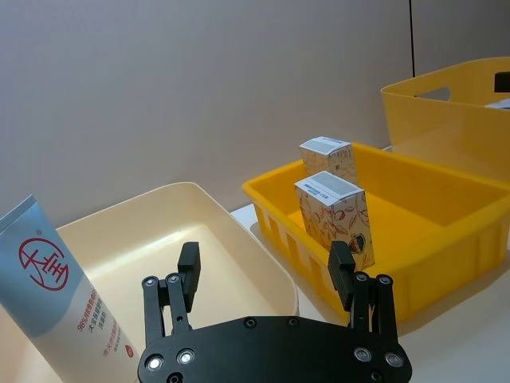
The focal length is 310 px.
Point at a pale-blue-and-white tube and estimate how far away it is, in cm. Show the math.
Pixel: (49, 295)
Edge pixels: (21, 329), (90, 283)
Apparent size = sqrt((90 - 21)**2 + (329 - 283)**2) = 83 px
True size ~ 5.3 cm
Distance = focal length * true size / apparent size = 310 * 5.3 / 83 = 19.8 cm
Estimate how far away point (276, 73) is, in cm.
47.4
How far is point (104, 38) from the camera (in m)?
0.382
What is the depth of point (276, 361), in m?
0.110
